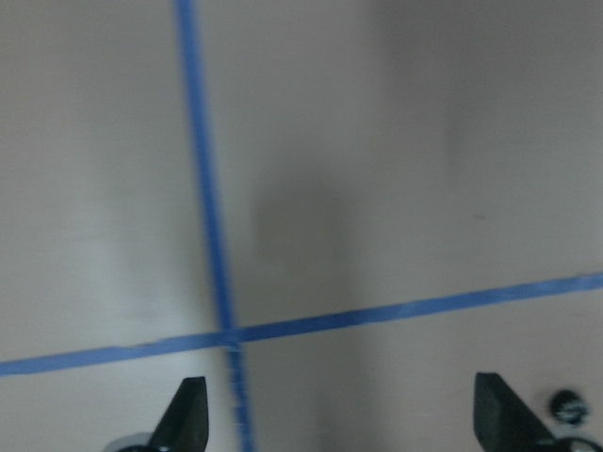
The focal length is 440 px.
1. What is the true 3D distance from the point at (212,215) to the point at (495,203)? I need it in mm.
160
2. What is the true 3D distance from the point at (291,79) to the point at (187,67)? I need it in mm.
54
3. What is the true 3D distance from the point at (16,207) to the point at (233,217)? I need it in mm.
117
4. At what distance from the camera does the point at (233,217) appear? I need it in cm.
24.3
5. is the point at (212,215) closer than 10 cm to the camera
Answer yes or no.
no
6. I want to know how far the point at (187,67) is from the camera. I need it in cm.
22.6
